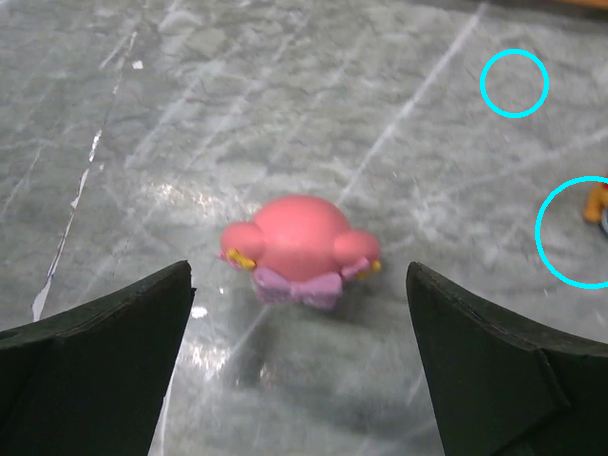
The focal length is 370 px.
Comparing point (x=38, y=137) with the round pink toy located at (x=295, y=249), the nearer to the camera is the round pink toy located at (x=295, y=249).
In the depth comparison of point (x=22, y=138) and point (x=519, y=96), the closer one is point (x=519, y=96).
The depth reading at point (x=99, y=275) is 7.6 in.
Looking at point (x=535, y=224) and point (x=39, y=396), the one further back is point (x=535, y=224).
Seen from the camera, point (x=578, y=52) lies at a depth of 7.1 in.
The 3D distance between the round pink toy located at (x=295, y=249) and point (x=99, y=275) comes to 4.9 in.
